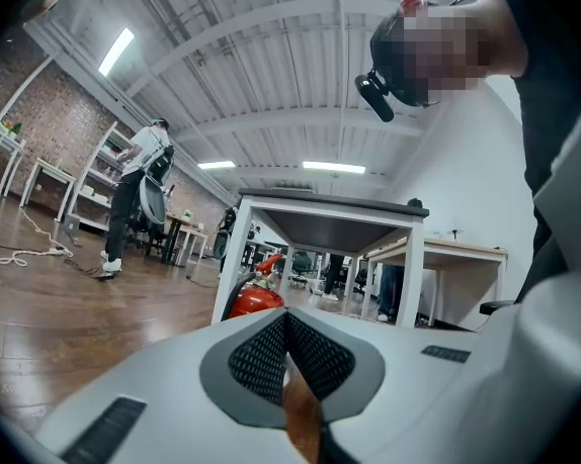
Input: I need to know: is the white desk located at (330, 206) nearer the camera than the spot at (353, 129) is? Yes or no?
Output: Yes.
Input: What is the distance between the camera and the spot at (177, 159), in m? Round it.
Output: It's roughly 3.46 m from the lens.
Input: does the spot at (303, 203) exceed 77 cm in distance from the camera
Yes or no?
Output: No.
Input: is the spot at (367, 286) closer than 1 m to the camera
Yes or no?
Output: No.
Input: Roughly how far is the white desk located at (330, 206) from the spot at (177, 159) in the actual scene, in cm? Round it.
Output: Approximately 481 cm.
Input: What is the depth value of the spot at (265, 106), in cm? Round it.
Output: The camera is 226 cm from the spot at (265, 106).
